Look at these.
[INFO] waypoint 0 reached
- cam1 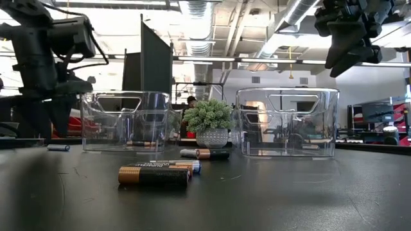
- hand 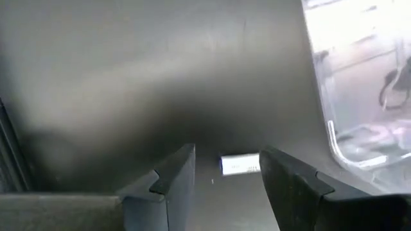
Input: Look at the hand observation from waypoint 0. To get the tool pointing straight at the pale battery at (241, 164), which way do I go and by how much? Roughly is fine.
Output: right 1 centimeter / down 2 centimeters
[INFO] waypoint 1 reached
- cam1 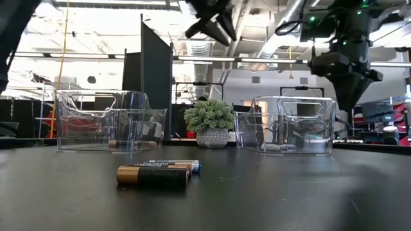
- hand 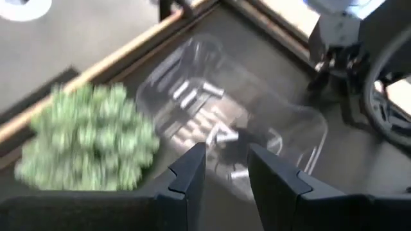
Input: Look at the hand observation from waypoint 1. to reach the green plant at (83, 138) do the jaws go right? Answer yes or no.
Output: no
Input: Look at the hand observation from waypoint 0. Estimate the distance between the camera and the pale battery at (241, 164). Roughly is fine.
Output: approx. 14 centimeters
